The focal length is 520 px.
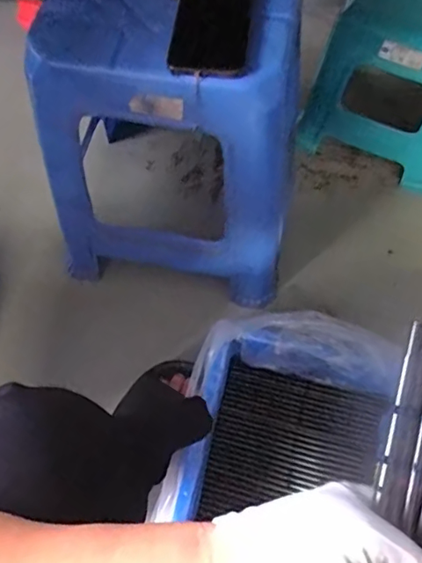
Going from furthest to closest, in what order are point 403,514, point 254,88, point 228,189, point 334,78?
point 334,78, point 228,189, point 254,88, point 403,514

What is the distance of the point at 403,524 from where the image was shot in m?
0.26

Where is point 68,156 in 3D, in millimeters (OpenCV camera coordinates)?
(-171, -150, 613)

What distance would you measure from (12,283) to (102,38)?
19.12 inches

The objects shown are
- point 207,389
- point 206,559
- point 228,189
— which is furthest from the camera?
point 207,389

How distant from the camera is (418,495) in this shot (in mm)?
260

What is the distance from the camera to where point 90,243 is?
2.453 feet

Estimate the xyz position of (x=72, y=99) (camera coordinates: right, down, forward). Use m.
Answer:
(-0.147, -0.193, 0.540)

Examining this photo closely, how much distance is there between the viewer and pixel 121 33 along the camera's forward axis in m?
0.52

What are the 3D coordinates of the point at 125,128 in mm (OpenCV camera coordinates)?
(-166, -295, 989)

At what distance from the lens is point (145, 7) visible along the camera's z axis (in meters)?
0.53

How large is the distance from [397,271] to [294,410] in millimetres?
300

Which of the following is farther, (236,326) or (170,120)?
(236,326)

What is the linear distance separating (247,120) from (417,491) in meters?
0.38

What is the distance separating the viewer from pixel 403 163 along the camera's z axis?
903 mm

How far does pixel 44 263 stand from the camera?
0.88 m

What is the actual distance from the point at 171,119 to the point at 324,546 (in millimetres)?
429

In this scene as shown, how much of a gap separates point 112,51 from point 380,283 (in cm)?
57.1

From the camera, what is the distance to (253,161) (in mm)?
586

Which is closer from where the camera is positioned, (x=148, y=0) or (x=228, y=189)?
(x=148, y=0)

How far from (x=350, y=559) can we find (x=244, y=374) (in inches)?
22.09

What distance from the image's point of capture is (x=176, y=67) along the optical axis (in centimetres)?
49.2

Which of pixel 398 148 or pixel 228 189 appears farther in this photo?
pixel 398 148
